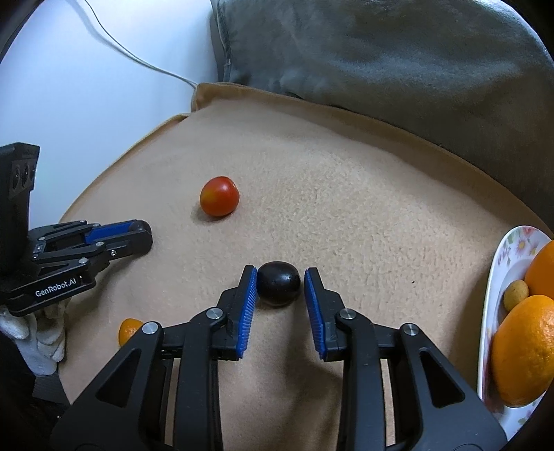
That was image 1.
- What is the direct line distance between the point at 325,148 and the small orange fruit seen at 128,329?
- roughly 22.3cm
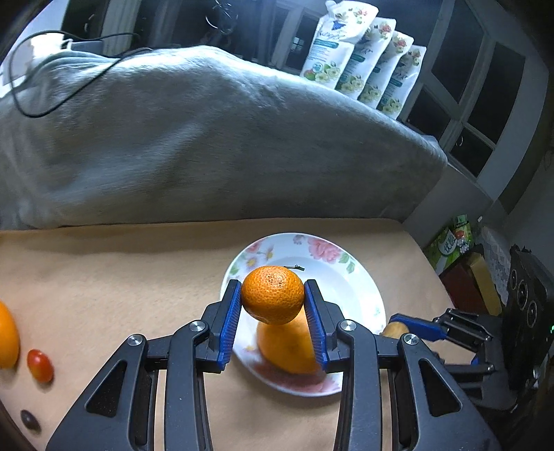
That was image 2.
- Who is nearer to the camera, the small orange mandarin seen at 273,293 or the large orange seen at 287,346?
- The small orange mandarin, by the look of it.
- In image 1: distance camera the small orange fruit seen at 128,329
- It's about 9.8cm away.
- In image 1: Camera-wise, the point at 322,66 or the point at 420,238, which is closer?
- Closer: the point at 420,238
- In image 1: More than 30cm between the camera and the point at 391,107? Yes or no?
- No
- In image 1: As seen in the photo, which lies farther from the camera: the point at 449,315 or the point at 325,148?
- The point at 325,148, I'd say.
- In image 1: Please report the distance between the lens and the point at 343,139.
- Roughly 20.1cm from the viewpoint.
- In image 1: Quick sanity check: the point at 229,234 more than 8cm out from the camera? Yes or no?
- Yes
